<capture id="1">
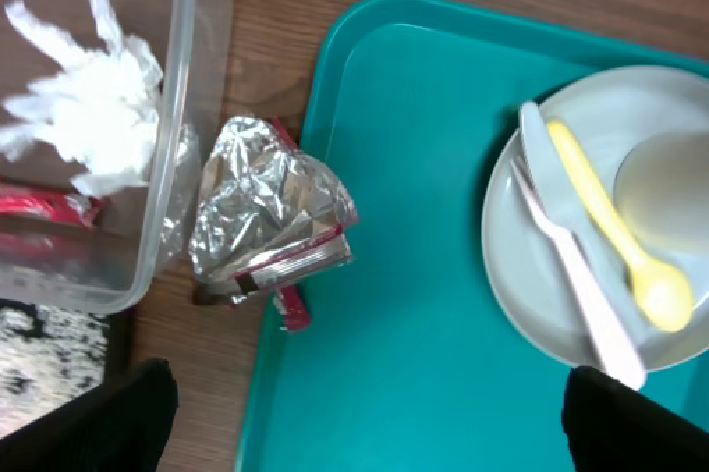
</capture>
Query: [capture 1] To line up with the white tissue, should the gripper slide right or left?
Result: Left.
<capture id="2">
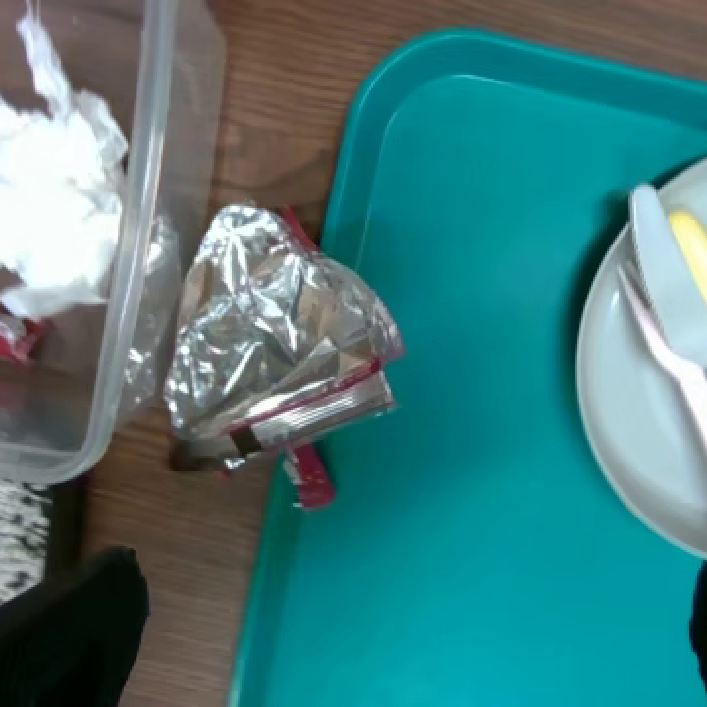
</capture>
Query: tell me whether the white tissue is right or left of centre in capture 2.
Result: Left.
